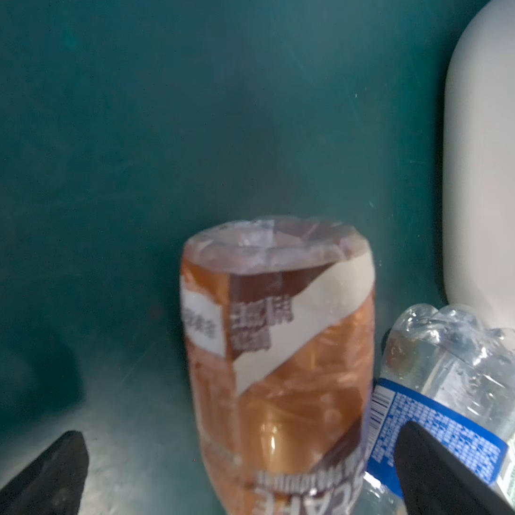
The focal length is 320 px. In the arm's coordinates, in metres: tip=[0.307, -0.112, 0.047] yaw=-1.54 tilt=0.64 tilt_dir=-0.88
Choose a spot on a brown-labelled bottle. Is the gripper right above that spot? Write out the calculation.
Brown-labelled bottle: pixel (278, 340)
Spot straight below the gripper: (232, 446)
Error right in the image ≈ 0.005 m
Error up in the image ≈ 0.033 m
Image right, in the arm's axes = (cos(yaw), sin(yaw)) = (cos(-1.54), sin(-1.54)) = (0.031, -1.000)
Image up, in the arm's axes = (-sin(yaw), cos(yaw)) = (1.000, 0.031)
Move = error right × image right + error up × image up = 0.005 × (0.031, -1.000) + 0.033 × (1.000, 0.031) = (0.033, -0.004) m
Target = tip + move = (0.307, -0.112) + (0.033, -0.004) = (0.340, -0.116) m
Length of the move = √(0.033² + (-0.004)²) = 0.033 m
Lined up (within 0.02 m)? 0.033 ≥ 0.02, so no
